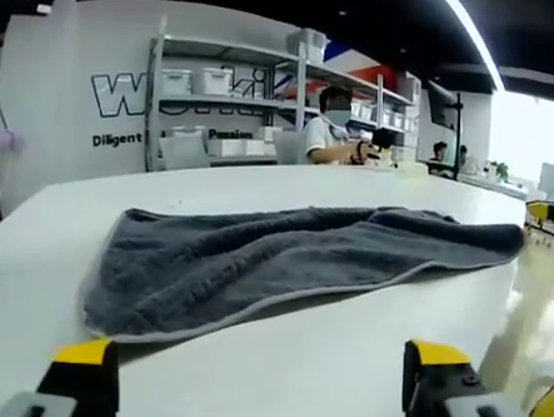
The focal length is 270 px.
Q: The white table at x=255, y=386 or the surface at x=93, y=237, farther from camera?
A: the surface at x=93, y=237
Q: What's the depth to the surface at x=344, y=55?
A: 4245 mm
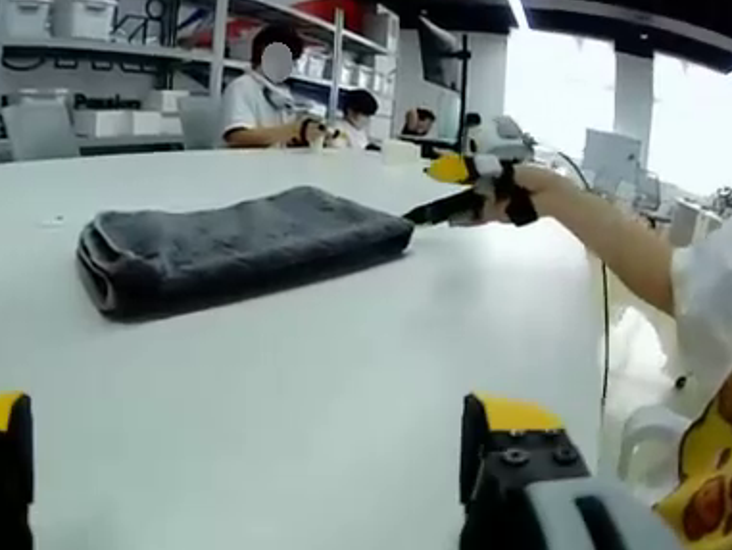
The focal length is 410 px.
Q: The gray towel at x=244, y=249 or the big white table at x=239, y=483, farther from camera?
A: the gray towel
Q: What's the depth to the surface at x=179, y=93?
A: 2290 mm
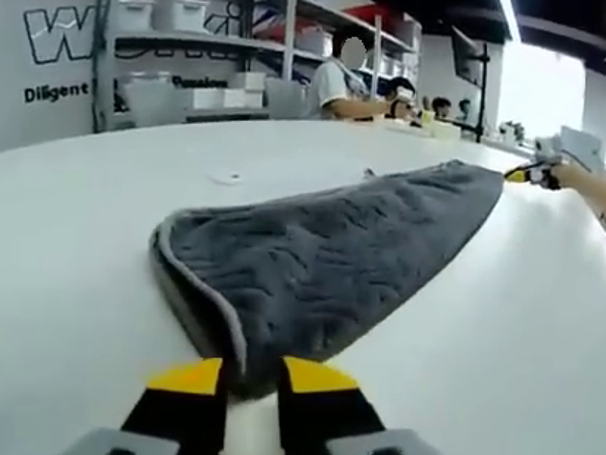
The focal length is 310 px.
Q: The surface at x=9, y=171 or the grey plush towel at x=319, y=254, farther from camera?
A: the surface at x=9, y=171
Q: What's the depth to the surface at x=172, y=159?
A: 499 mm
